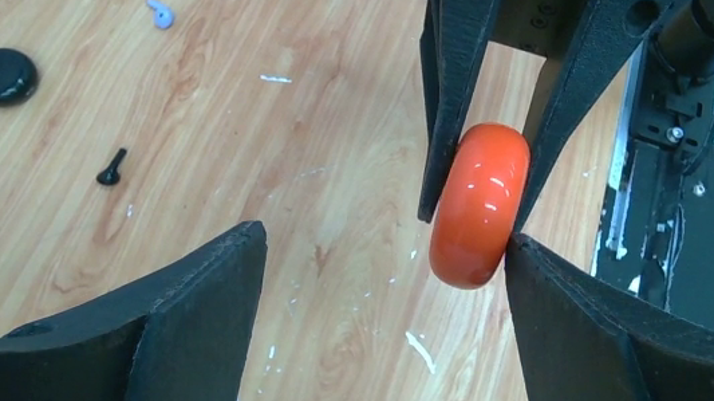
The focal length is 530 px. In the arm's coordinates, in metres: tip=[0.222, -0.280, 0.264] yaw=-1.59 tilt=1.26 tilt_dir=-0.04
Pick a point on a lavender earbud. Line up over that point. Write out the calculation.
Lavender earbud: pixel (161, 12)
Where the gripper would land: (362, 326)
Error right in the image ≈ -0.183 m
Error up in the image ≈ 0.254 m
Image right, in the arm's axes = (cos(yaw), sin(yaw)) = (cos(-1.59), sin(-1.59)) = (-0.019, -1.000)
Image up, in the arm's axes = (-sin(yaw), cos(yaw)) = (1.000, -0.019)
Move = error right · image right + error up · image up = -0.183 · (-0.019, -1.000) + 0.254 · (1.000, -0.019) = (0.257, 0.178) m
New position = tip + move = (0.222, -0.280) + (0.257, 0.178) = (0.479, -0.102) m
Distance to move = √(0.257² + 0.178²) = 0.313 m
Already lined up (within 0.02 m)? 0.313 ≥ 0.02, so no
